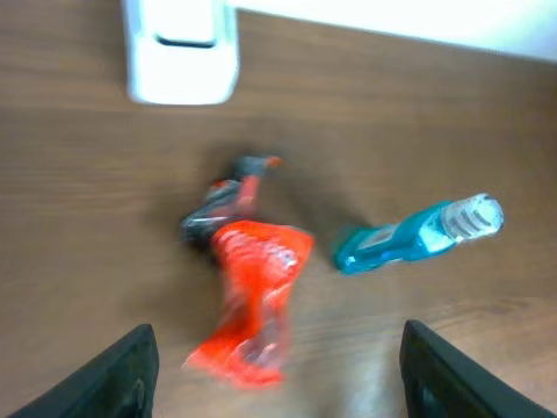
Has pixel (475, 22) got more than 0.2m of space between it and the camera? (Y/N) Y.
Please tell me the depth of pixel (454, 204) as seen from the camera. Measure in m. Just the number. 0.283
Is pixel (434, 151) less than 0.97m out from the lens? (Y/N) Y.
